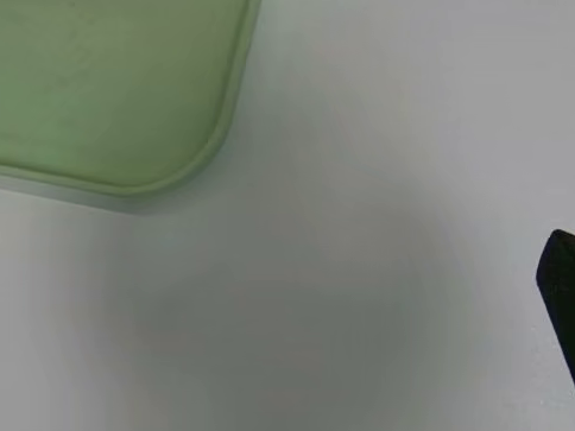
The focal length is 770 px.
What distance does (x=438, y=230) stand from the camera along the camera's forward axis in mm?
254

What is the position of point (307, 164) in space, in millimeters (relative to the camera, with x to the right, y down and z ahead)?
(6, -17, 266)

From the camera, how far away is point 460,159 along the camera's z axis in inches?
10.19

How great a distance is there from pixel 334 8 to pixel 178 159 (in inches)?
2.92

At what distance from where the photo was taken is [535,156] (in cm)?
25.6

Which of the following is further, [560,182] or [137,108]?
[137,108]

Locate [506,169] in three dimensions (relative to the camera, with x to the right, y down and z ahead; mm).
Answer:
(67, -14, 256)

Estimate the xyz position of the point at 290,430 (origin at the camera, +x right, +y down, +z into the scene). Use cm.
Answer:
(0.1, 6.9, 24.5)

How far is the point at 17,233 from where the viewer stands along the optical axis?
27.5 cm

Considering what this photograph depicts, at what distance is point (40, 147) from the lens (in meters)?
0.280

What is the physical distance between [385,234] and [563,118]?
65mm

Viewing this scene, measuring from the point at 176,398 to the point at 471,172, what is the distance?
0.120 metres

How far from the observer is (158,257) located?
26.5 centimetres

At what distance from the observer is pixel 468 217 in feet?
0.833

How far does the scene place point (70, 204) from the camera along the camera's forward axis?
27.5cm

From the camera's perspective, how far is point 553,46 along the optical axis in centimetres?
26.4

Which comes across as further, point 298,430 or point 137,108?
point 137,108

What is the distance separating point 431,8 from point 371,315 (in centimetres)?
10.4

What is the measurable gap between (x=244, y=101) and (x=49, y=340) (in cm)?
10.9

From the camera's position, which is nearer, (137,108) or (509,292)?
(509,292)

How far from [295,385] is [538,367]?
0.240ft
